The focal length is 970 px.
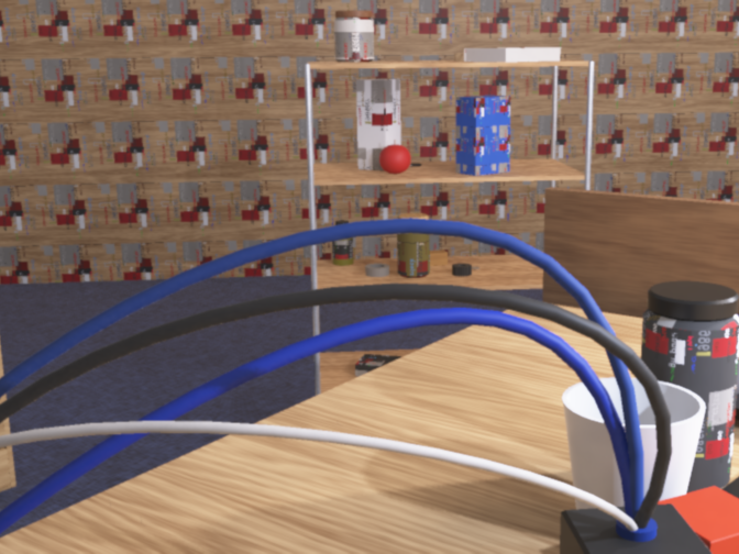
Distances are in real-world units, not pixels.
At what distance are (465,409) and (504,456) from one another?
108mm

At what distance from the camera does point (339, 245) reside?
220.6cm

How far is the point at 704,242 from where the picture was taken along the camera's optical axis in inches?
45.61

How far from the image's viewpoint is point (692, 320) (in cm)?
67.0

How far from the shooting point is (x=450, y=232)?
480mm

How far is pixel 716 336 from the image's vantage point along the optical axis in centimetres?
66.8

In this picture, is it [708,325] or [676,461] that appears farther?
[708,325]

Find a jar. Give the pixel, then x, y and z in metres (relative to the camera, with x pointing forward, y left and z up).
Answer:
(698, 363), at (0.672, -0.232, -0.061)

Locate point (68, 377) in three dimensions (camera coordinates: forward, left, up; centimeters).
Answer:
(43.0, 13.1, -4.4)

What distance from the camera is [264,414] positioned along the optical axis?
258.6 cm

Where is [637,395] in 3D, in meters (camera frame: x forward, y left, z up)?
(0.671, -0.188, -0.083)

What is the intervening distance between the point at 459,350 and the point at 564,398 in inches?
16.49

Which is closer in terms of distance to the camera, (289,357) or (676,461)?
(289,357)

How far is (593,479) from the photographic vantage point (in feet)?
2.024

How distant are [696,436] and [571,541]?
6.08 inches

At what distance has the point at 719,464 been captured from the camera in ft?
2.277

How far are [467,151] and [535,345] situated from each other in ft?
3.196
